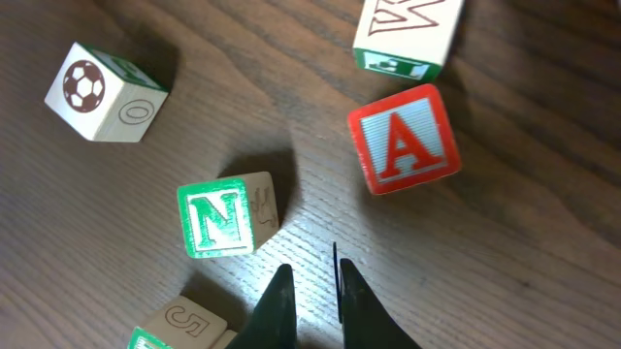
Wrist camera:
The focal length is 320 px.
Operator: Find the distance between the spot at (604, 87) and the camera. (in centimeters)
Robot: 11.4
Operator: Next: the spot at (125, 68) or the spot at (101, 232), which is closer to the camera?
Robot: spot at (125, 68)
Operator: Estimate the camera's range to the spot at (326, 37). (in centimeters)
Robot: 13.4
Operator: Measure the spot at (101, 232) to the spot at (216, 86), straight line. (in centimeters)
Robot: 10.1
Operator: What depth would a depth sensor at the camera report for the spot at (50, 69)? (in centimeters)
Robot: 16.7
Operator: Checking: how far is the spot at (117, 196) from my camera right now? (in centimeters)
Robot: 16.3
